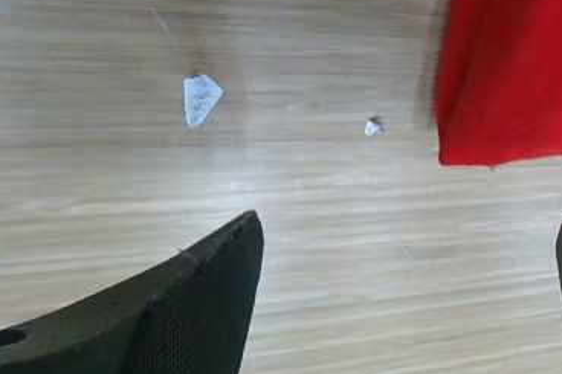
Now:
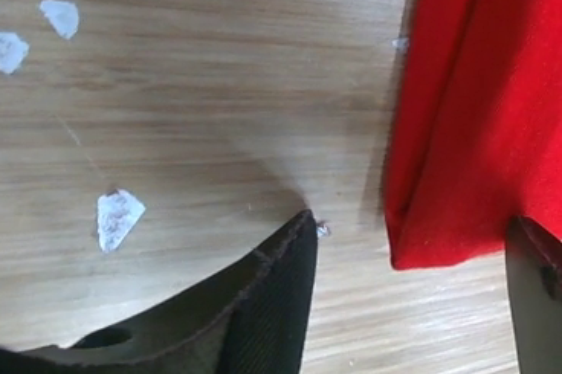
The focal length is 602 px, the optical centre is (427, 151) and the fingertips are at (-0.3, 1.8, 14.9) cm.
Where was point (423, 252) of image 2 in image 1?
[471, 154]
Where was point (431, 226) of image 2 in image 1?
[476, 130]
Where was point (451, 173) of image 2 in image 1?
[491, 78]
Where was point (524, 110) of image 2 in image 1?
out of view
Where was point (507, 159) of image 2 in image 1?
[545, 67]
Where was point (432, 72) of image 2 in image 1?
out of view
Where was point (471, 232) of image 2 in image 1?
[513, 135]
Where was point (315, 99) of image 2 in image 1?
[370, 2]
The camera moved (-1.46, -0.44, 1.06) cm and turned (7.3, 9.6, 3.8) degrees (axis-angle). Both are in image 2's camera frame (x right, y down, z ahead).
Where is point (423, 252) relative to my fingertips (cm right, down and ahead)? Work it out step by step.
In image 1: (471, 154)
Lens distortion: small
Without the rotation = (471, 154) rotated by (-7.3, -9.6, -3.8) degrees = (372, 232)
Parallax in x = 372 - 423 = -51 px
Pixels from centre = 372 - 427 = -55 px
Depth = (focal length * move right - pixels from centre * move ahead) / parallax = (602 * (-1.46) - (-55) * 1.06) / (-51) = (-878.92 - (-58.3)) / (-51) = -820.62 / (-51) = 16.1 cm
Right of the camera = (x - centre x) * depth / focal length = (423 - 427) * 16.1 / 602 = -0.1 cm
Down from the camera = (y - centre y) * depth / focal length = (252 - 151) * 16.1 / 602 = 2.7 cm
Offset = (right, down, depth) - fingertips = (-0.1, 2.7, 16.1) - (-0.3, 1.8, 14.9) = (0.2, 0.9, 1.2) cm
Would closing now pinch that exact spot? maybe
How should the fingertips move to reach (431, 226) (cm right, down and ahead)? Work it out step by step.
In image 1: (476, 130)
Lens distortion: small
Without the rotation = (476, 130) rotated by (-7.3, -9.6, -3.8) degrees = (376, 207)
Parallax in x = 376 - 431 = -55 px
Pixels from centre = 376 - 427 = -51 px
Depth = (focal length * move right - pixels from centre * move ahead) / parallax = (602 * (-1.46) - (-51) * 1.06) / (-55) = (-878.92 - (-54.06)) / (-55) = -824.86 / (-55) = 15.0 cm
Right of the camera = (x - centre x) * depth / focal length = (431 - 427) * 15.0 / 602 = 0.1 cm
Down from the camera = (y - centre y) * depth / focal length = (226 - 151) * 15.0 / 602 = 1.9 cm
Offset = (right, down, depth) - fingertips = (0.1, 1.9, 15.0) - (-0.3, 1.8, 14.9) = (0.4, 0.1, 0.1) cm
Would closing now pinch that exact spot? yes
